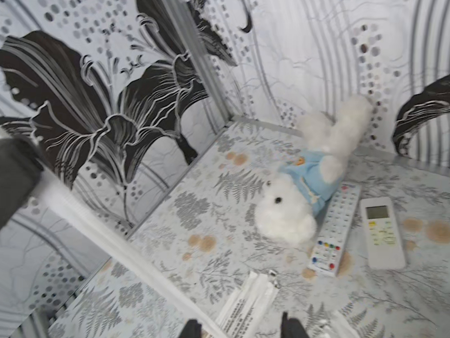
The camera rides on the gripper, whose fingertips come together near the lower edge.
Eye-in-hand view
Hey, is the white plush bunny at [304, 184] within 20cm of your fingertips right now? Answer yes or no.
no

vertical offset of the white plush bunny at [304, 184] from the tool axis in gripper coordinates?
14.7cm down

